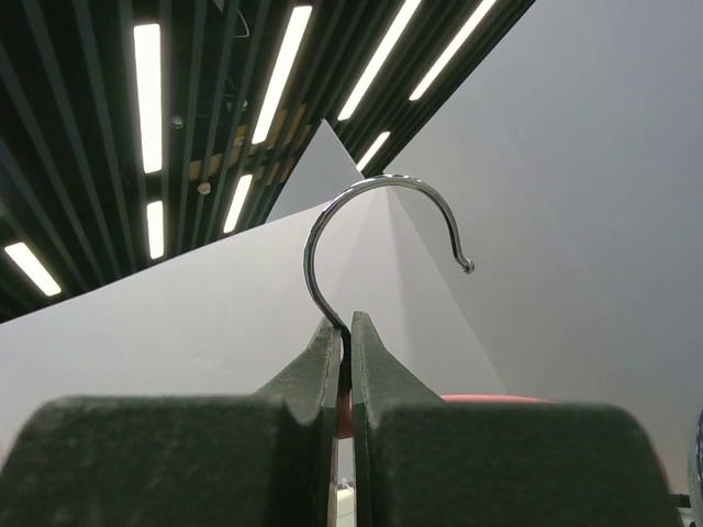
[INFO] the spot at pixel [91, 210] or the spot at pixel [298, 384] farther away: The spot at pixel [91, 210].
[INFO] the spot at pixel [215, 224] depth estimate: 4.1 m.
[INFO] measured distance the spot at pixel [91, 210] to the spot at pixel [247, 120]: 1.2 m.
[INFO] the spot at pixel [127, 312] to the spot at pixel [627, 174] straight line: 1.0 m.
